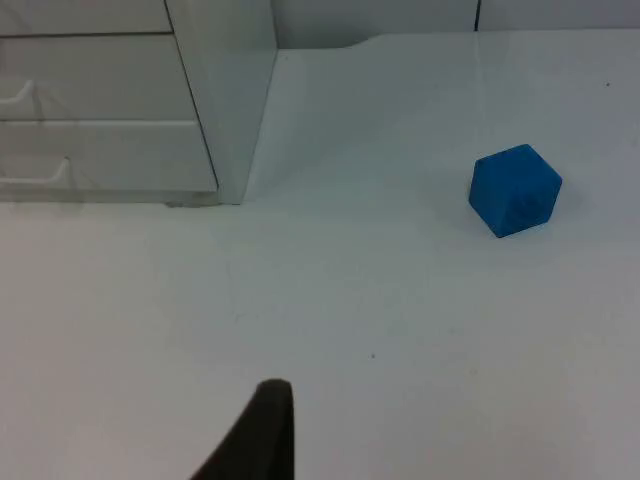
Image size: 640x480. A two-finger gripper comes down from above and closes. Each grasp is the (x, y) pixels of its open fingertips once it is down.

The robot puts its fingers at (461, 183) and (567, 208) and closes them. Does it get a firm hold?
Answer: Yes

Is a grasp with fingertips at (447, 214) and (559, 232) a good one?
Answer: No

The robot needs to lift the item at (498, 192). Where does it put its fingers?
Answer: [[461, 203], [564, 190]]

